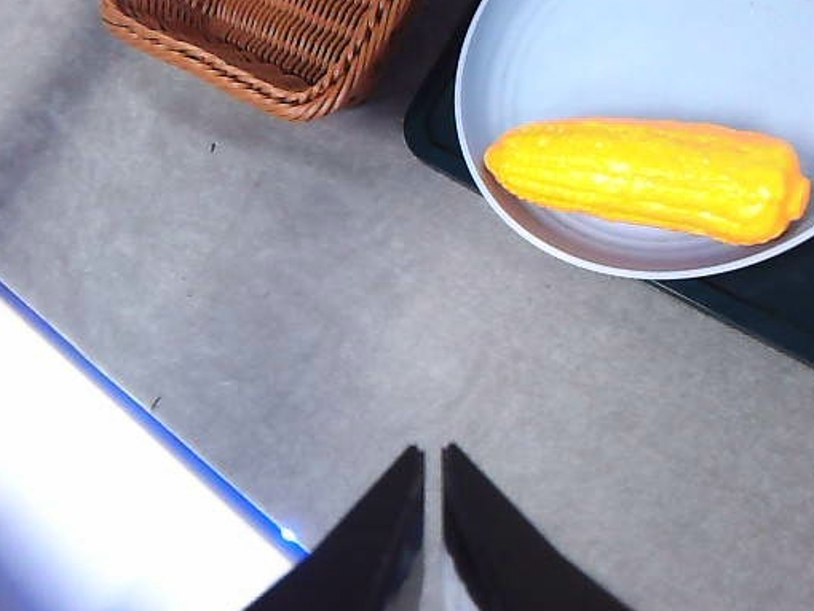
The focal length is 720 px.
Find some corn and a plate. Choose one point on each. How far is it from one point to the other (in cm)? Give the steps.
Corn: pixel (648, 177), depth ≈ 29.2 cm
Plate: pixel (640, 8), depth ≈ 35.7 cm
Gap in the image plane ≈ 9.5 cm
Depth gap = 35.7 − 29.2 = 6.5 cm
Distance = √(gap in the image plane² + depth gap²) = √(9.5² + 6.5²) = 11.5 cm
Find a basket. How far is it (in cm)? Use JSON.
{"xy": [281, 0], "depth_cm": 43.8}
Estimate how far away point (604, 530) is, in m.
0.313
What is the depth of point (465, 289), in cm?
36.3
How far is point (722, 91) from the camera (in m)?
0.334
